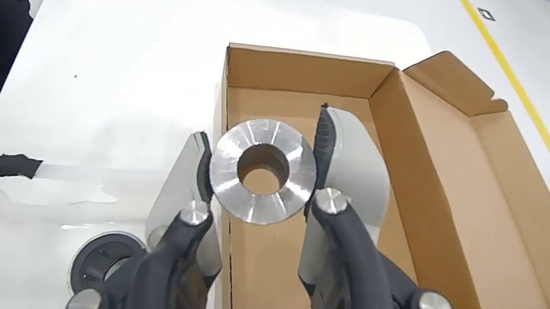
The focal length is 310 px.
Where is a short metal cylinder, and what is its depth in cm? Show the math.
Location: (282, 147)
Opposite edges: (209, 171), (315, 171)
Span in the image = 315 - 209 = 106 px
Physical span ≈ 3.8 cm
Depth = focal length × physical span / span in the image = 310 × 3.8 / 106 = 11.1 cm
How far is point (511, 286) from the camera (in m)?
0.30
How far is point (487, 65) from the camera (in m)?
1.62
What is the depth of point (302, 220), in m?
0.32
